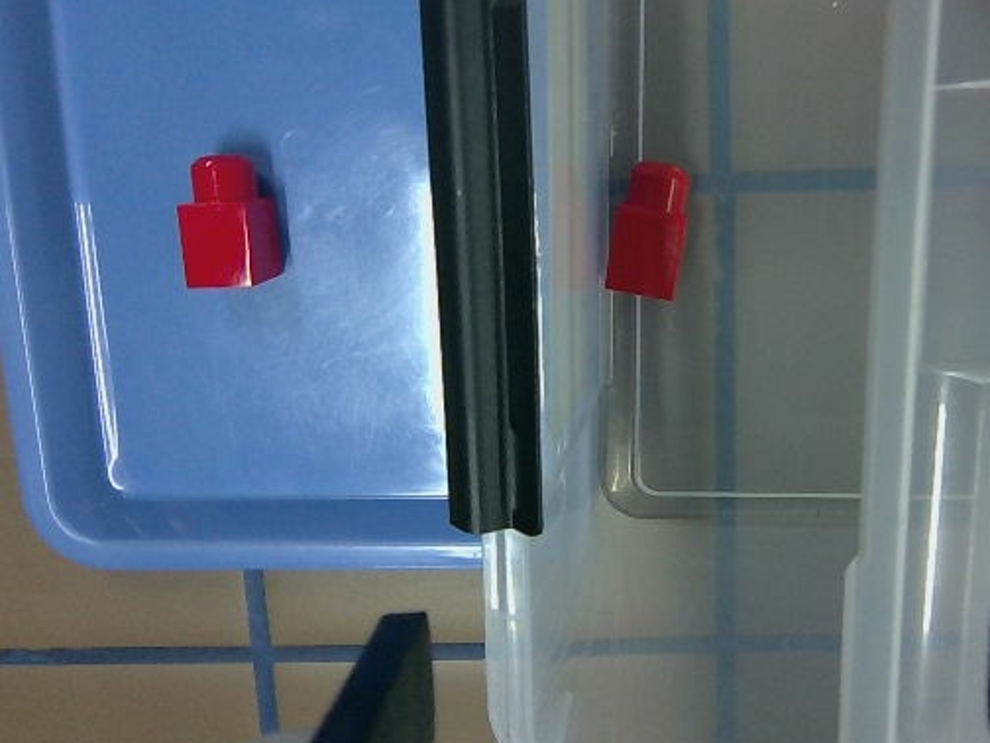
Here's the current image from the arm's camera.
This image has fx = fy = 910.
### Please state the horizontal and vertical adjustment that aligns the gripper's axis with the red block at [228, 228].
Left 189 millimetres, then up 61 millimetres

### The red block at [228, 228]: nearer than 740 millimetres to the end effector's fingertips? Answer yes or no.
Yes

